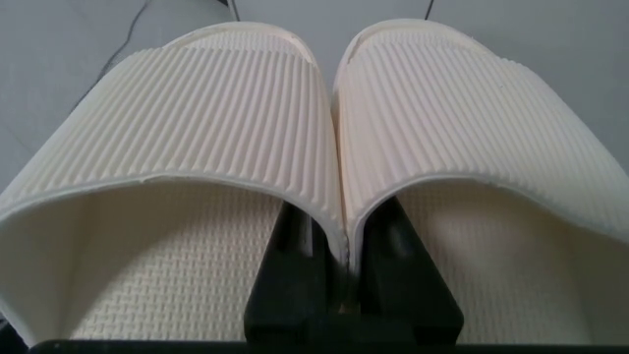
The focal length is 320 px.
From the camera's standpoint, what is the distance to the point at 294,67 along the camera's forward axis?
5.22 inches

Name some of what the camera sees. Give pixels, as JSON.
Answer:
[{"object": "white slippers", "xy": [236, 128]}]

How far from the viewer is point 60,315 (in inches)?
4.56

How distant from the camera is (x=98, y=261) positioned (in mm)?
124

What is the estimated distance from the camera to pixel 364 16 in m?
0.292

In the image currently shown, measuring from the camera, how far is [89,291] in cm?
12.1

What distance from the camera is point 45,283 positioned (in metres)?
0.112

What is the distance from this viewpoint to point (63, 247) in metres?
0.116

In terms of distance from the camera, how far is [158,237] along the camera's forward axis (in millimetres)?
121
